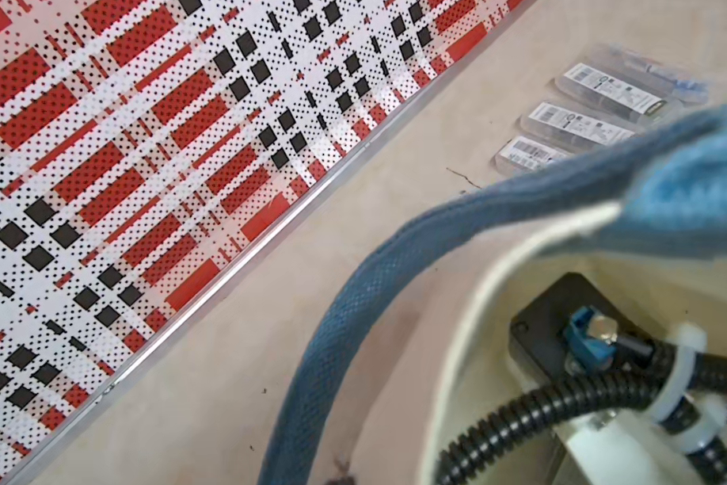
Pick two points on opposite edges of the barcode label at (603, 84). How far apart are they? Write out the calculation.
Physical size ≈ 10.3 cm
Edge pixels: (570, 69), (657, 108)
Apparent size = √((657 − 570)² + (108 − 69)²) = 95 px
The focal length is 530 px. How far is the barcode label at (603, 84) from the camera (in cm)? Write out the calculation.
Depth = focal length × physical size / apparent size = 530 × 10.3 / 95 = 57.5 cm
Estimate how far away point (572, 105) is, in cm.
56.9
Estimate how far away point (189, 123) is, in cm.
57.4
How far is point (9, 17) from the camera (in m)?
0.442
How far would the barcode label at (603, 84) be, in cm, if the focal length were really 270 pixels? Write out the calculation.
Depth = focal length × physical size / apparent size = 270 × 10.3 / 95 = 29.3 cm
